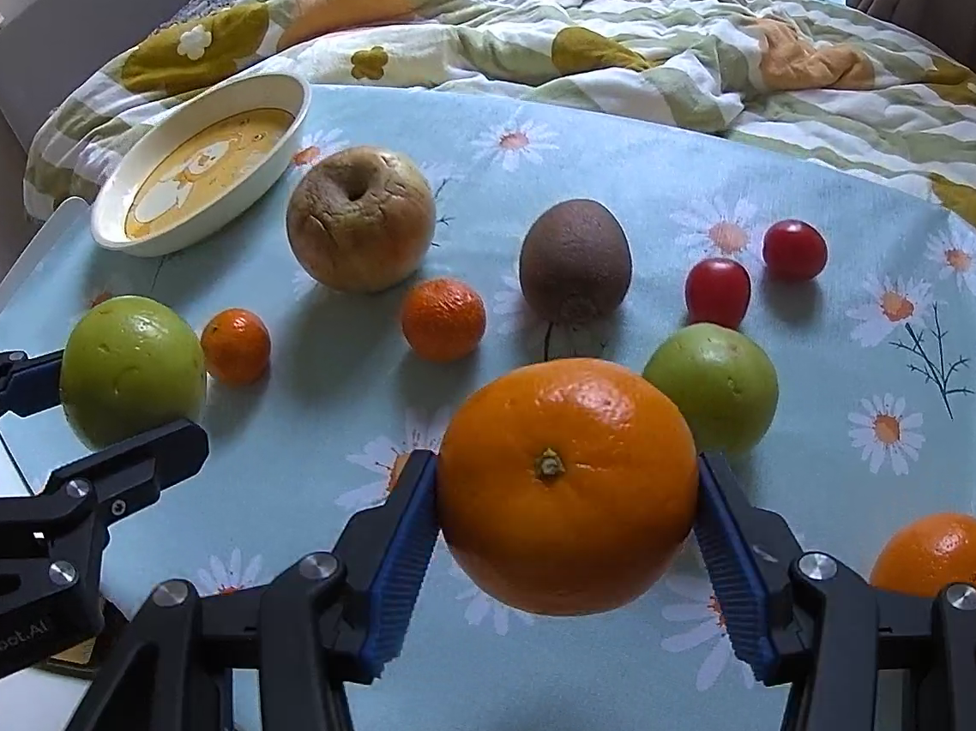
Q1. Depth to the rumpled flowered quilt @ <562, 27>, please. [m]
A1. 0.695

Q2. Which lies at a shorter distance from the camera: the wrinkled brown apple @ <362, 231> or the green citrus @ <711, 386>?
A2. green citrus

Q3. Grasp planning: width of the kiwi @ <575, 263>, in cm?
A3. 5.0

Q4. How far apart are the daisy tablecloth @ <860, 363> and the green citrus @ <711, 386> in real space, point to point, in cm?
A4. 10.3

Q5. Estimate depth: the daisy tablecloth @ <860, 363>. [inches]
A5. 8.6

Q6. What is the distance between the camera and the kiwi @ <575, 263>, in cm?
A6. 21.6

